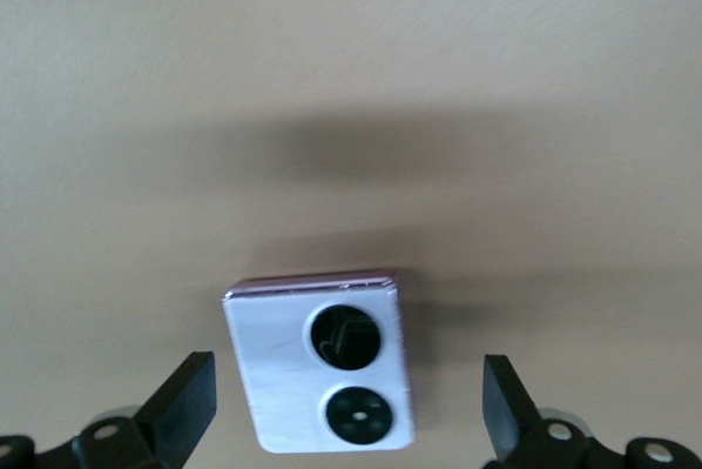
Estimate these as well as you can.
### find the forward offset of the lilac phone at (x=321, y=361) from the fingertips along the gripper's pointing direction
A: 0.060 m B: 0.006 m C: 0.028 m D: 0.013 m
C

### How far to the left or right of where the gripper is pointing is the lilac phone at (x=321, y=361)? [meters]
0.014 m left

